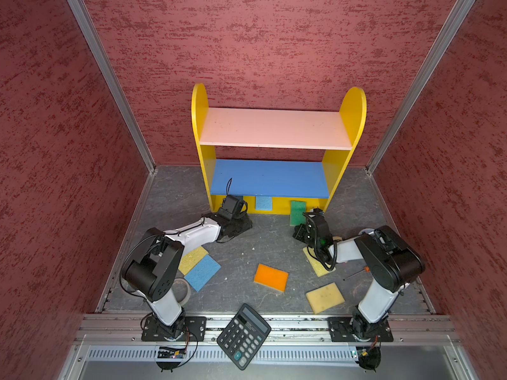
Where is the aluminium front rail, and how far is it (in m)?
(283, 330), 0.764 m
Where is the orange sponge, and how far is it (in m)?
(269, 276), 0.857 m
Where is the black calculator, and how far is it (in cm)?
(241, 340), 71.4 cm
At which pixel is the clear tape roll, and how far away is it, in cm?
(189, 291), 81.7 cm
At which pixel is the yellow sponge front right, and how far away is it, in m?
(321, 299), 0.805 m
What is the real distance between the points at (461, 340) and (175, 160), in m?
1.362
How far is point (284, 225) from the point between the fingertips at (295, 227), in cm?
4.8
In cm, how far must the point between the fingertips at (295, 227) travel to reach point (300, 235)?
10.7
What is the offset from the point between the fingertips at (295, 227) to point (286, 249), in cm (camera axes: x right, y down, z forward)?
-5.0, 8.1, -6.0
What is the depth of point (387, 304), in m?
0.572
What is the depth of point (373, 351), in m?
0.724
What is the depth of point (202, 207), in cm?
106.9
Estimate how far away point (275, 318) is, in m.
0.785
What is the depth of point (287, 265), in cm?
89.9
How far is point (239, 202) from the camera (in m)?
0.753
